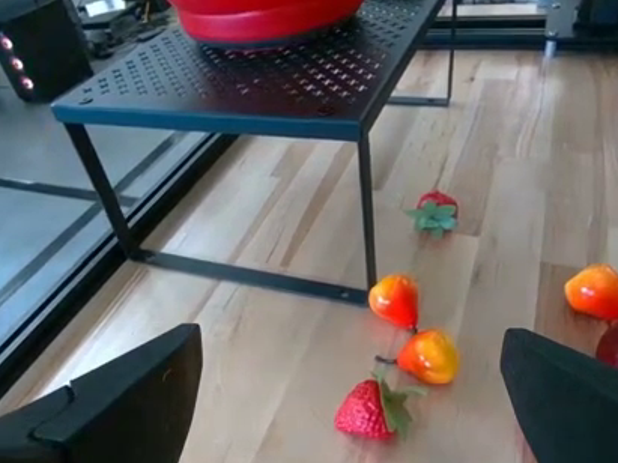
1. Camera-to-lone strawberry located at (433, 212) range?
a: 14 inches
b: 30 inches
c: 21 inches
a
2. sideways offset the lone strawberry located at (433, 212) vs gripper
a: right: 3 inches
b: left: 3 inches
a
